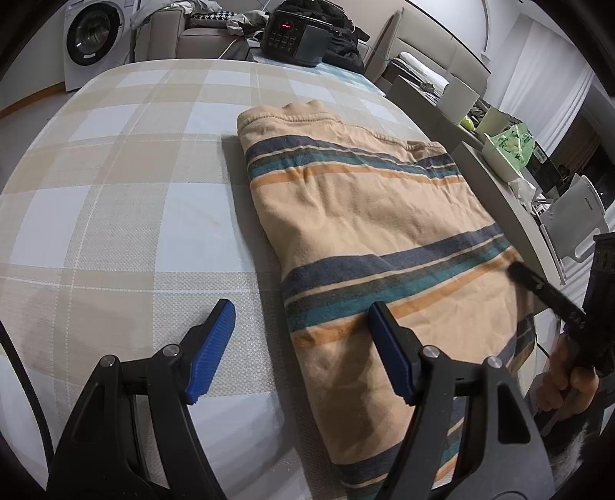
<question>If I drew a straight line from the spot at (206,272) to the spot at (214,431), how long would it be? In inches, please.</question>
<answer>3.9</answer>
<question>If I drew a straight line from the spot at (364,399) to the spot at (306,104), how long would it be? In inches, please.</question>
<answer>11.3</answer>
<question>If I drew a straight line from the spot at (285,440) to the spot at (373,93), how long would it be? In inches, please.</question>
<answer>27.3</answer>
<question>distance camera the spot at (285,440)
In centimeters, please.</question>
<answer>9.9</answer>
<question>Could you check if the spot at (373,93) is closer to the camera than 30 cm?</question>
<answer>No.</answer>
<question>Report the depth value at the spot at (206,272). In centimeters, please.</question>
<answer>14.2</answer>
